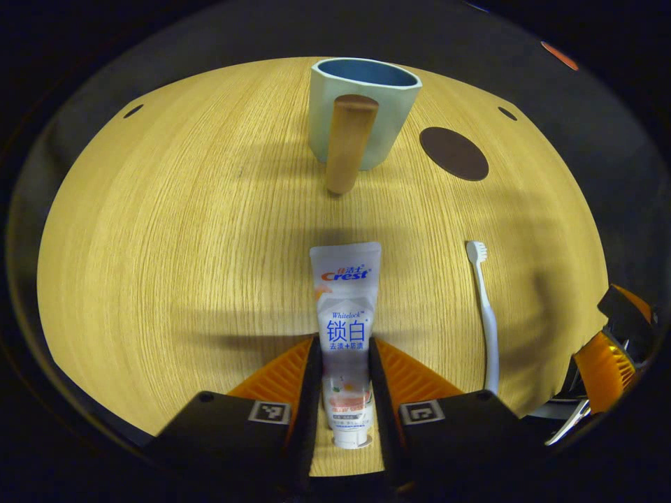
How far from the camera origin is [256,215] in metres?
0.153

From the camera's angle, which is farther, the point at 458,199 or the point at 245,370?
the point at 458,199

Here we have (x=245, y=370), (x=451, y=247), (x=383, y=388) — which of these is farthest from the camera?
(x=451, y=247)

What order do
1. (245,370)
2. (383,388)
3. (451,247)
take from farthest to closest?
1. (451,247)
2. (245,370)
3. (383,388)

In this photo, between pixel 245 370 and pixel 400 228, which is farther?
pixel 400 228

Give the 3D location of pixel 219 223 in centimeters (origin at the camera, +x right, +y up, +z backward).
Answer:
(-8.6, 2.3, -14.9)

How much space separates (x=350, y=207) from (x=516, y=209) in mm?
186

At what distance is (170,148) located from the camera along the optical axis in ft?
0.548

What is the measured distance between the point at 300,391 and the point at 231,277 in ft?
0.310

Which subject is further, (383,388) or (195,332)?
(195,332)

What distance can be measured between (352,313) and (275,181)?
0.404ft

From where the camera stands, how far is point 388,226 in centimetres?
15.9

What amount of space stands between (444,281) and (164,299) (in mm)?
212

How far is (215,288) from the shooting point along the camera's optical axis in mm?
136

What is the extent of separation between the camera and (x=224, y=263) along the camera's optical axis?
5.56 inches

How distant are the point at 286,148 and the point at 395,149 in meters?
0.099

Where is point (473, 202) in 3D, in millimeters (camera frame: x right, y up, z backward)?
(126, 52, -173)

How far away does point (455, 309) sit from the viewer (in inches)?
5.69

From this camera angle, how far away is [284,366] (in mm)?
102

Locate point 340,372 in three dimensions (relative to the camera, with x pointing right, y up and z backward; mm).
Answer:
(2, -81, -114)

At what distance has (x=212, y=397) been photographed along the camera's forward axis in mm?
64

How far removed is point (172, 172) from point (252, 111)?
0.112 metres

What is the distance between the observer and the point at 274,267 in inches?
5.66
